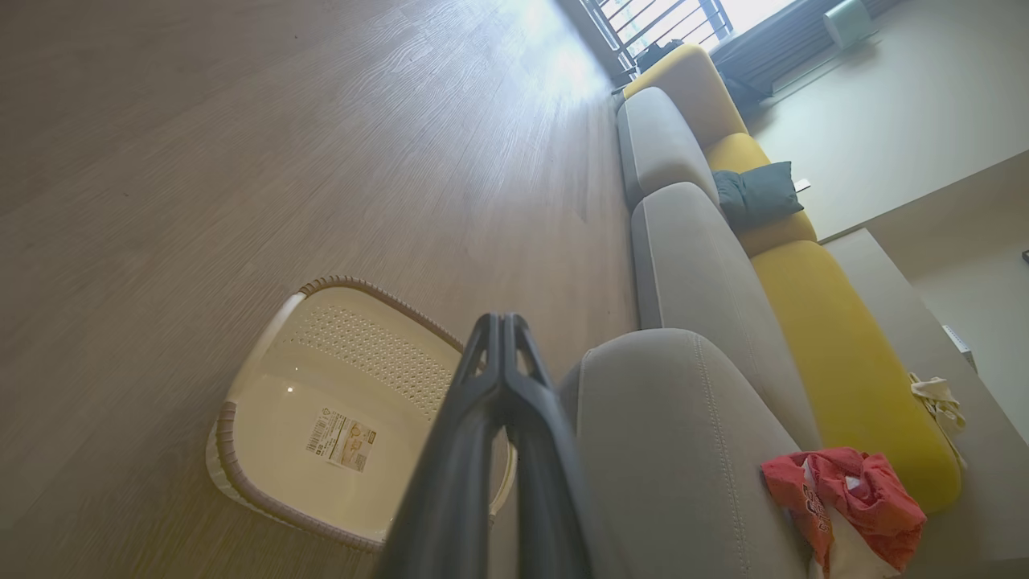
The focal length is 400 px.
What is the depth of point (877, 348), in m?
1.308
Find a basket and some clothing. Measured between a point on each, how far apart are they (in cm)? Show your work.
Basket: pixel (319, 433), depth ~ 47.2 cm
Clothing: pixel (858, 487), depth ~ 49.3 cm
Gap in the image plane ~ 68.9 cm
Depth gap = 49.3 - 47.2 = 2.1 cm
Distance = sqrt(gap in the image plane**2 + depth gap**2) = sqrt(68.9**2 + 2.1**2) = 68.9 cm
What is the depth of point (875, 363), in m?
1.272
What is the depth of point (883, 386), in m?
1.216
